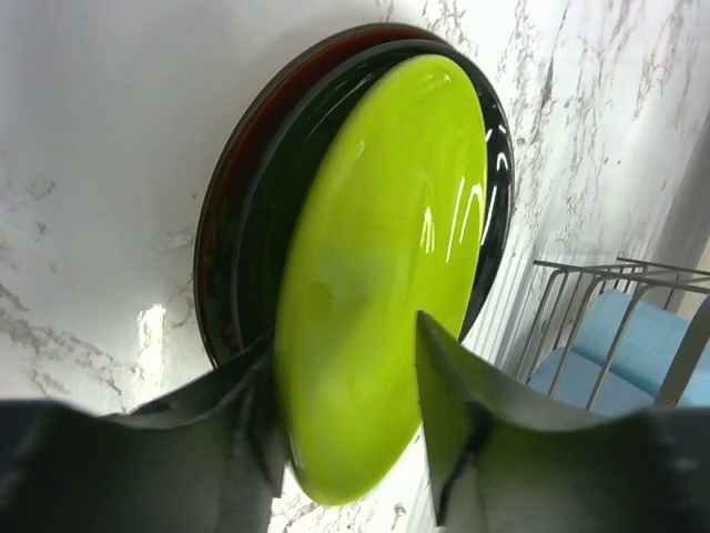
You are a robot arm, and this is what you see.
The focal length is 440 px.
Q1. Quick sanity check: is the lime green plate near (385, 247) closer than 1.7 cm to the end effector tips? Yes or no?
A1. no

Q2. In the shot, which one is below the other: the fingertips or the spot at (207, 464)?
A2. the spot at (207, 464)

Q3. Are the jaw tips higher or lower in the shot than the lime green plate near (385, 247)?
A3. lower

